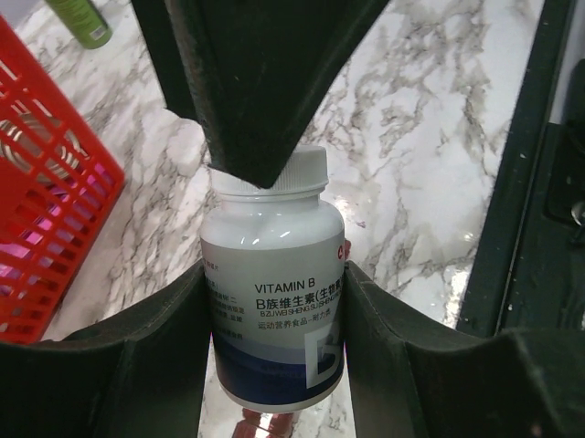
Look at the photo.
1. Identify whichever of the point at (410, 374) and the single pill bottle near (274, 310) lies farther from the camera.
The single pill bottle near (274, 310)
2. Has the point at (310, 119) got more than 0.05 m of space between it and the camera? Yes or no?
Yes
